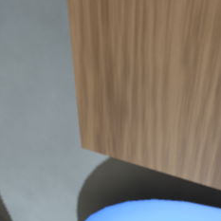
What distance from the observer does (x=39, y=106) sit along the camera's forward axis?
19.5cm

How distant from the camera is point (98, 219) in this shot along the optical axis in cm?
20.2

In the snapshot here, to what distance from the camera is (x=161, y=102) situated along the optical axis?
87 millimetres

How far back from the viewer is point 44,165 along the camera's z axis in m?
0.224

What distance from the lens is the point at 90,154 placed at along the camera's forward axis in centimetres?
19.7

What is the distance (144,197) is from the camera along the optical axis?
196mm

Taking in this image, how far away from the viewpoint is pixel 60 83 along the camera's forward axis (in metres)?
0.178

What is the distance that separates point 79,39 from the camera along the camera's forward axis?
3.48 inches

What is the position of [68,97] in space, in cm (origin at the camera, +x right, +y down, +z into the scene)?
(-2.2, -0.7, 18.1)

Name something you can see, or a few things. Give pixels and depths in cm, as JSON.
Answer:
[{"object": "block", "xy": [188, 55], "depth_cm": 7.6}]
